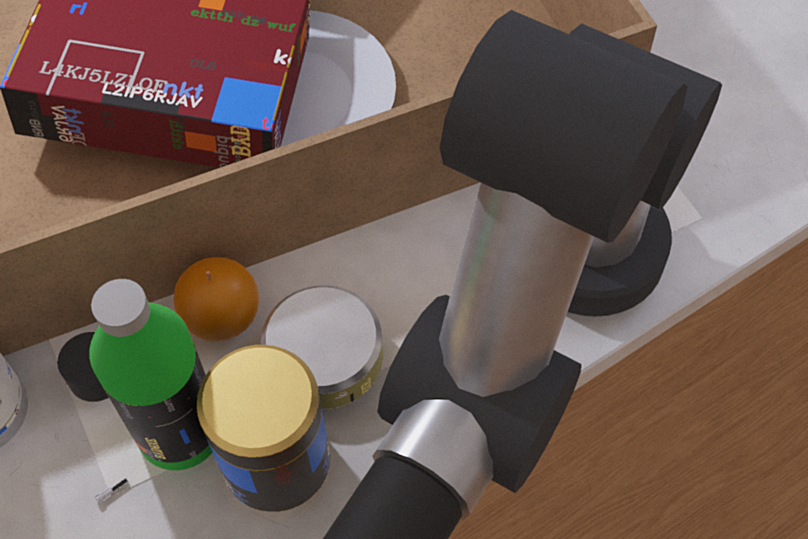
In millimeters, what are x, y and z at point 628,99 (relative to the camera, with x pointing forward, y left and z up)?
(527, -105, 79)

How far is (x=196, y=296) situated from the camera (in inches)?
30.85

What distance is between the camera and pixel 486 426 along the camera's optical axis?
645 millimetres

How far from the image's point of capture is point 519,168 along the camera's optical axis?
1.793ft

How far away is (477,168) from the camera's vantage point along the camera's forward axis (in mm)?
562

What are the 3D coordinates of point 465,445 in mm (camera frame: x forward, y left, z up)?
(640, -35, -100)

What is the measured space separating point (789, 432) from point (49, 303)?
3.586 feet

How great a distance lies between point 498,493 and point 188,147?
0.804 m

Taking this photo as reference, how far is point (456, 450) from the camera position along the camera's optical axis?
0.637 meters

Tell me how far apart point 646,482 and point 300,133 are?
820mm

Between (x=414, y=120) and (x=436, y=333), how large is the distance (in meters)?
0.191

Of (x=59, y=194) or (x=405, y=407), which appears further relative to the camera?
(x=59, y=194)

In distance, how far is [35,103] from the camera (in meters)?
0.839

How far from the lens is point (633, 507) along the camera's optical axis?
1487 millimetres

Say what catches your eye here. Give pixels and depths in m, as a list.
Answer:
- bolt [109,491]: 0.763 m

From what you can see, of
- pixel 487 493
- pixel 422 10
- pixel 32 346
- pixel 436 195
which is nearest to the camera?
pixel 32 346

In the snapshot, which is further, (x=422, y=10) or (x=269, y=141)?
(x=422, y=10)

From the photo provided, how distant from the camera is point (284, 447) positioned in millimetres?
670
